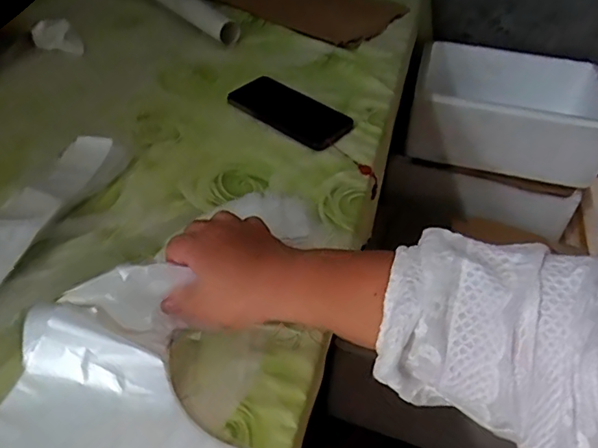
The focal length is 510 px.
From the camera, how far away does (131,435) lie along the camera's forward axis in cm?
37.0

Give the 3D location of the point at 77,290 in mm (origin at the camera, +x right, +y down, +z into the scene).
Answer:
(-183, 55, 424)

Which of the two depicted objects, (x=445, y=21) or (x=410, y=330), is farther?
(x=445, y=21)

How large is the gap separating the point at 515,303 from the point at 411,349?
0.247 feet

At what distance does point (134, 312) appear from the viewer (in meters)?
0.43

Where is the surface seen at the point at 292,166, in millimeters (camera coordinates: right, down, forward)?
(-7, -68, 592)

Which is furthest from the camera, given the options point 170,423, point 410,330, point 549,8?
point 549,8

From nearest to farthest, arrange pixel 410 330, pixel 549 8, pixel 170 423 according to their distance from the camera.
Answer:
1. pixel 410 330
2. pixel 170 423
3. pixel 549 8

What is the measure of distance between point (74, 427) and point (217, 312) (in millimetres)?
129

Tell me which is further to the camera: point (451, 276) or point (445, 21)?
point (445, 21)

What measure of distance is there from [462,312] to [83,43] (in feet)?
2.30

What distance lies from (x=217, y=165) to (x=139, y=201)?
10.1cm

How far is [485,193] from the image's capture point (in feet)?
3.45

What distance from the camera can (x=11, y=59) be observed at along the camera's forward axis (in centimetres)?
73.6

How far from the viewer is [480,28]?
3.634 feet

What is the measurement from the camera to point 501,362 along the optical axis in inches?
12.39

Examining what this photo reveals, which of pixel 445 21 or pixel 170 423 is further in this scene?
pixel 445 21

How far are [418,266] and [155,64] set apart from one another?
0.55 metres

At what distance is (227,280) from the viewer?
39.1 cm

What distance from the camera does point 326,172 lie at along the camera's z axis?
1.954ft

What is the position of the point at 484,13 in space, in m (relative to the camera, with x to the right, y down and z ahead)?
(0.402, -0.454, 1.078)

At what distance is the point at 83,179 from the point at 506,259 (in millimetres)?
431

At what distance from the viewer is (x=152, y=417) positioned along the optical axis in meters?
0.38
